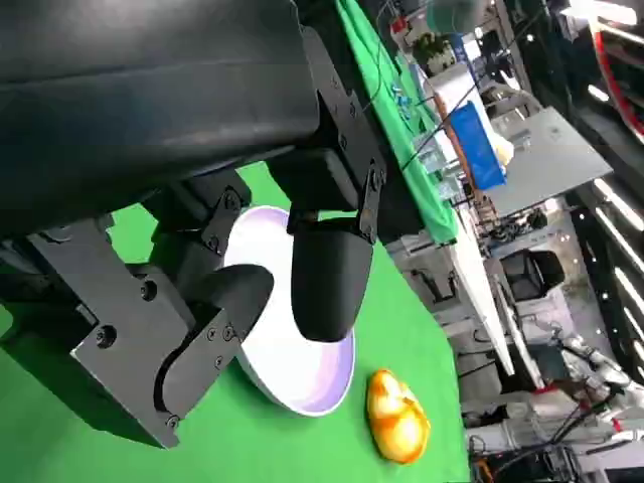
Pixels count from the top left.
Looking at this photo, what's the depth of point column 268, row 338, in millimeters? 341 millimeters
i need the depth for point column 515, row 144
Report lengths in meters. 1.465 meters
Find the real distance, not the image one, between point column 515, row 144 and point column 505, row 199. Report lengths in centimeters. 28.5 centimeters
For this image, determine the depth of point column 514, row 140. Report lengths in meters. 1.479 meters
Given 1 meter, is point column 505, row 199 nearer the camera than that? no
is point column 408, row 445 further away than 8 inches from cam yes
